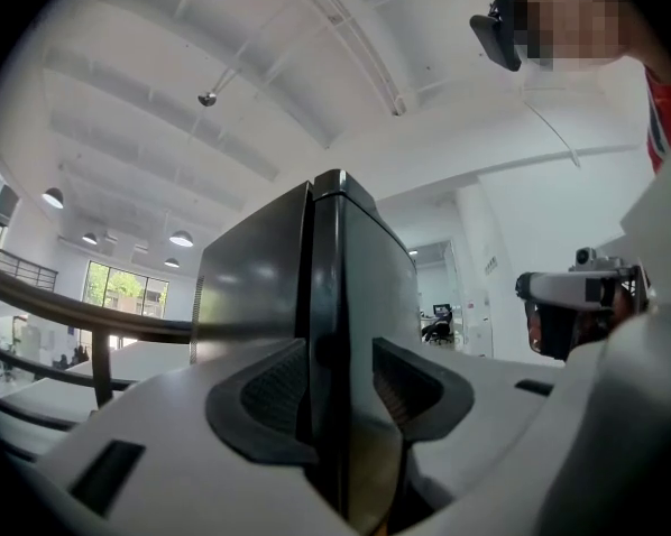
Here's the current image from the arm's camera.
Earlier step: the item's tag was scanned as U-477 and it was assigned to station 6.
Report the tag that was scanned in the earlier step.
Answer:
U-477
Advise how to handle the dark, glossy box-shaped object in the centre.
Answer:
Grip gently to avoid scratching it
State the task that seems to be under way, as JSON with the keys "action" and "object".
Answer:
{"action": "grasping or manipulating with a gripper", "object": "dark glossy box-shaped item"}
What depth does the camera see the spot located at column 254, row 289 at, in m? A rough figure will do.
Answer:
about 0.2 metres
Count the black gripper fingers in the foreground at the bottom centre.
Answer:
Two
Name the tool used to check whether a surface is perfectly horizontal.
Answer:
A spirit level
